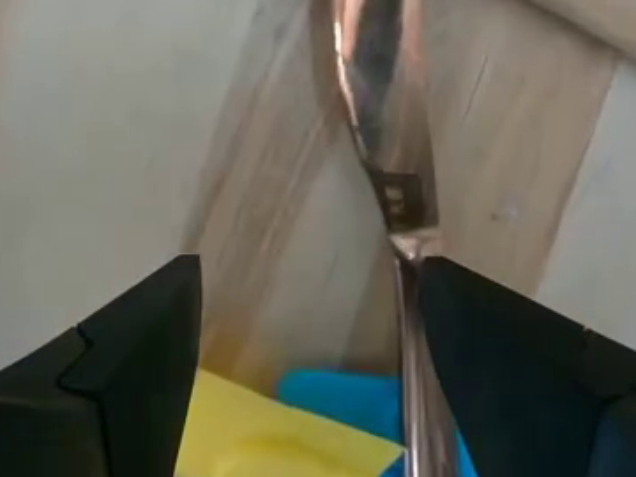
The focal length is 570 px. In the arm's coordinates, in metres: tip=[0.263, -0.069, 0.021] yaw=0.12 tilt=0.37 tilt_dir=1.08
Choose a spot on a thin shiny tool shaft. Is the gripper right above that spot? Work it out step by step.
Thin shiny tool shaft: pixel (378, 69)
Going straight down, the gripper lands at: (286, 260)
Error right in the picture: about 0.017 m
Error up in the picture: about 0.042 m
Picture right, in the arm's axes = (cos(yaw), sin(yaw)) = (cos(0.12), sin(0.12)) = (0.993, 0.120)
Picture up, in the arm's axes = (-sin(yaw), cos(yaw)) = (-0.120, 0.993)
Move = error right * picture right + error up * picture up = 0.017 * (0.993, 0.120) + 0.042 * (-0.120, 0.993) = (0.012, 0.044) m
Goal = tip + move = (0.263, -0.069) + (0.012, 0.044) = (0.275, -0.025) m
Distance to move = sqrt(0.012^2 + 0.044^2) = 0.046 m
Lined up (within 0.02 m)? 0.046 >= 0.02, so no
